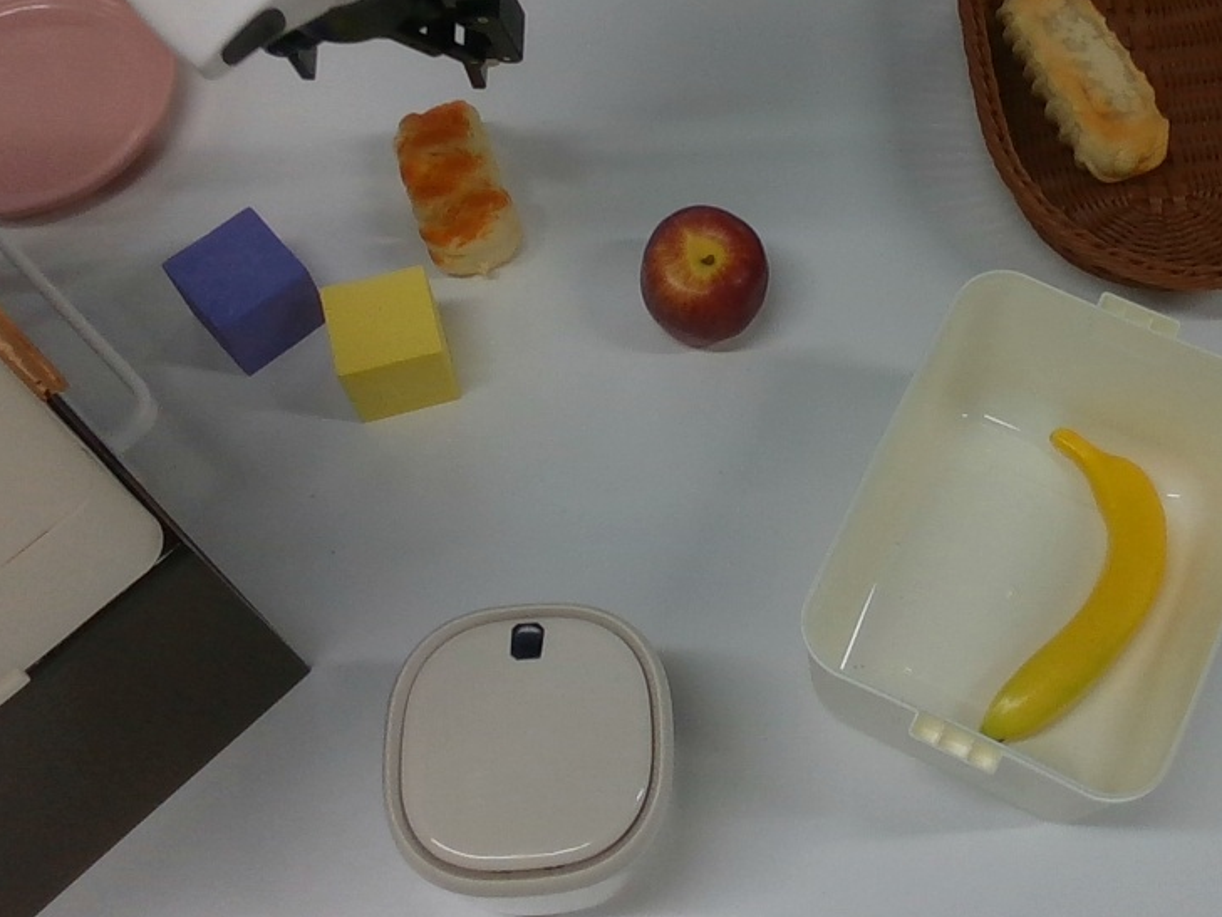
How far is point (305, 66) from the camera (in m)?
0.808
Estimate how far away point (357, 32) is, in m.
0.697
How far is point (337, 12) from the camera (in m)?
0.675
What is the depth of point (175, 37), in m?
0.624
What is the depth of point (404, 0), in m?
0.700
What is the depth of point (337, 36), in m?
0.700
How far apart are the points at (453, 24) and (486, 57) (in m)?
0.031
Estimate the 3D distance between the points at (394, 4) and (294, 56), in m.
0.128
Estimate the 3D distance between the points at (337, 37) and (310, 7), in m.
0.061
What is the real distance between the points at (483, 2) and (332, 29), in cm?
7.6
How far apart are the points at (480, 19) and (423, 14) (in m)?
0.029
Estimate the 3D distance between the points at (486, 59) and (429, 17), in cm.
6.4
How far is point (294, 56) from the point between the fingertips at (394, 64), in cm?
5.6
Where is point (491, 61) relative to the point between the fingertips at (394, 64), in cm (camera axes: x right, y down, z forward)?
5.9, 0.3, -2.3
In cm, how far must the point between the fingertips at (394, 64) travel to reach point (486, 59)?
6.4
